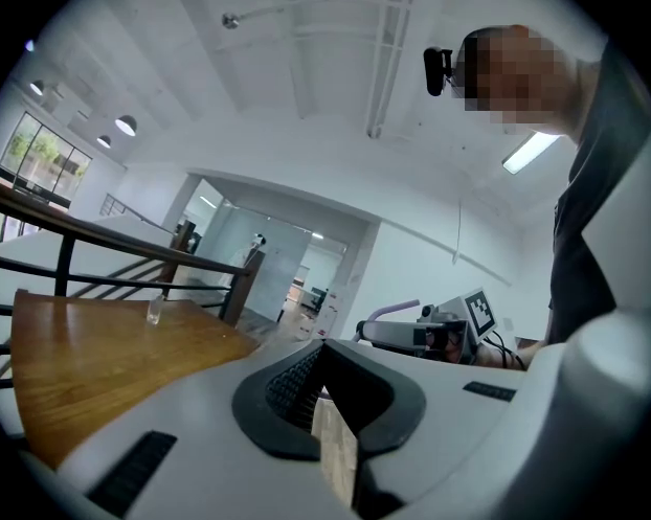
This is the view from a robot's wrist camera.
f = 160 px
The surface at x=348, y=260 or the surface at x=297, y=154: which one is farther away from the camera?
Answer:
The surface at x=348, y=260
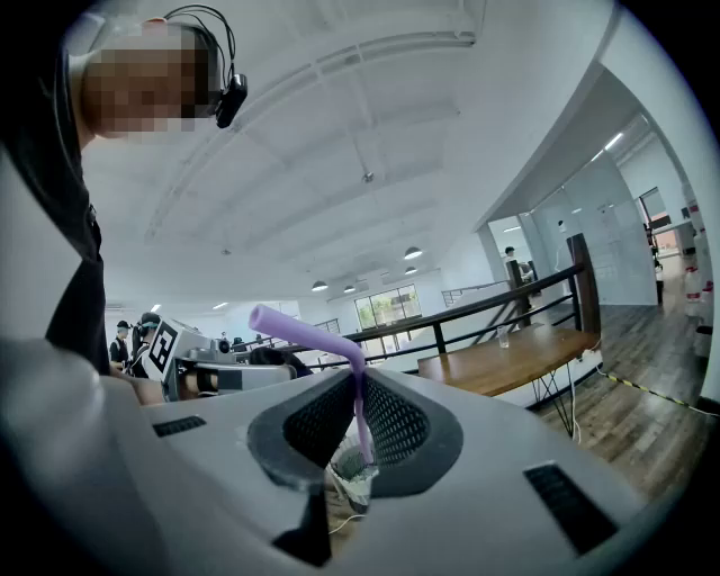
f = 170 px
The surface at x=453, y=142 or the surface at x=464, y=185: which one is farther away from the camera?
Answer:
The surface at x=464, y=185
